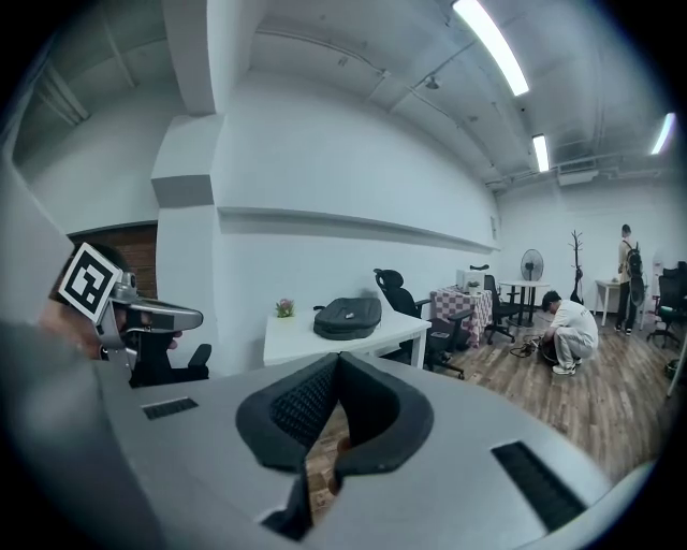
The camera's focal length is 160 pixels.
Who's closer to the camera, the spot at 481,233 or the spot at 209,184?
The spot at 209,184
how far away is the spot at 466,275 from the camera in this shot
1.64 metres
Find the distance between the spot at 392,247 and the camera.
1.66 metres
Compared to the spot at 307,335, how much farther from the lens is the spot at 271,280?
0.47 metres
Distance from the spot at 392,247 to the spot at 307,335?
1.31 metres
